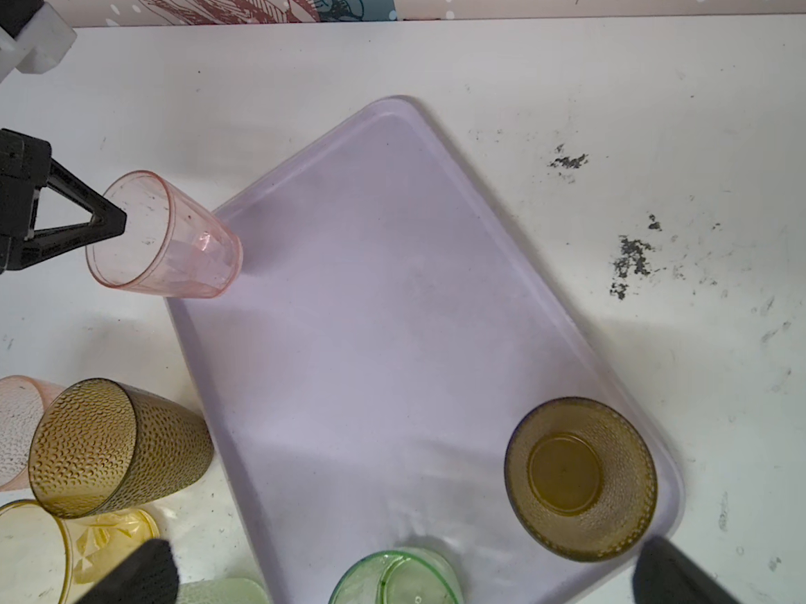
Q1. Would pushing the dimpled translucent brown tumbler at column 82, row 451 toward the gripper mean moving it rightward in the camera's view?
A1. Yes.

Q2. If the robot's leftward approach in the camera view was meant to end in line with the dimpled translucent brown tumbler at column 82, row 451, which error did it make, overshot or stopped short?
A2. Stopped short.

